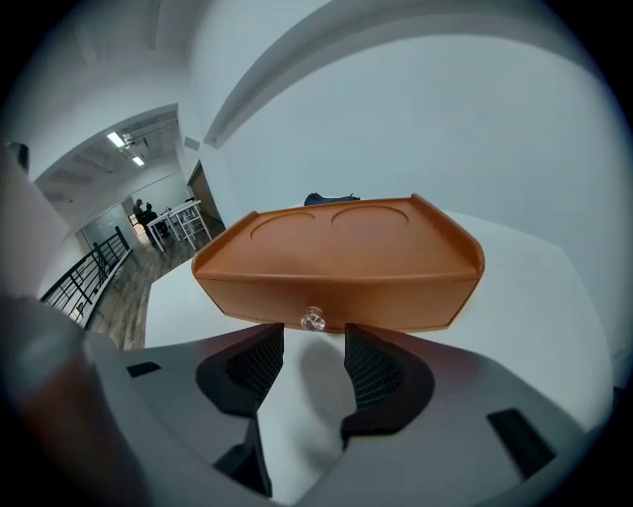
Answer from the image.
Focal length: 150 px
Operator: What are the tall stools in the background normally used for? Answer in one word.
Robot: Sitting
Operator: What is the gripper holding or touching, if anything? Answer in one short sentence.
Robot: The gripper isn't holding anything.
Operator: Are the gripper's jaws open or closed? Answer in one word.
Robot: Open
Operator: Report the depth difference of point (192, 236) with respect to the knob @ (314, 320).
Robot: around 292.4 cm
